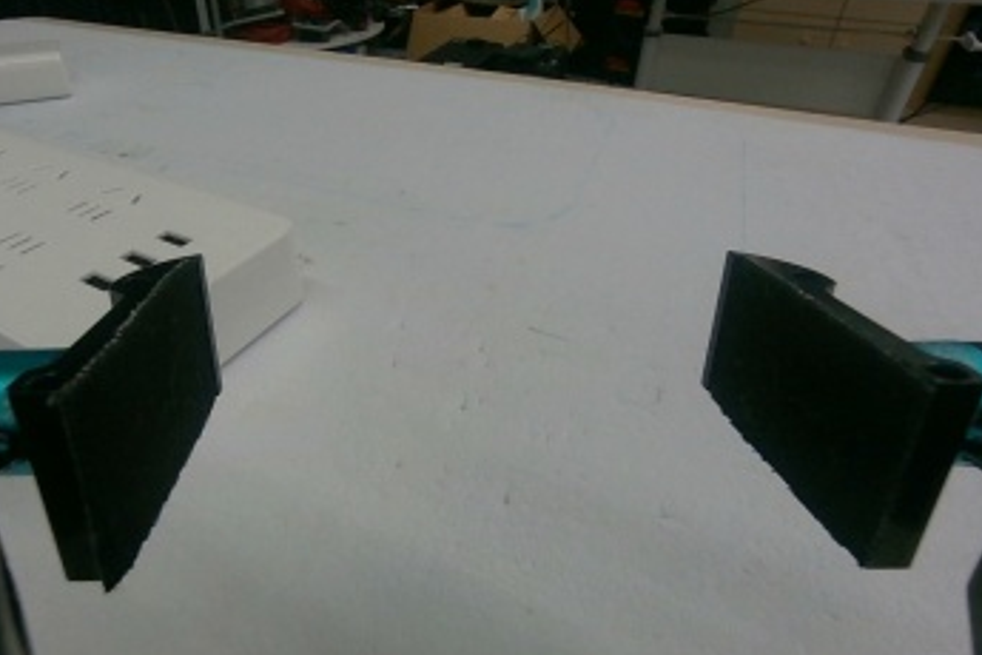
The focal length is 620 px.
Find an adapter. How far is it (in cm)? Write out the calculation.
Pixel: (24, 75)
Edges: (10, 47), (14, 101)
Size in the image = √((14 - 10)² + (101 - 47)²) = 54 px
Actual size ≈ 3.2 cm
Distance from the camera = focal length · actual size / size in the image = 620 · 3.2 / 54 = 36.7 cm
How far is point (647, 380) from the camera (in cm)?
18.8
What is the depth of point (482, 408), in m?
0.178
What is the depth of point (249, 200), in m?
0.284
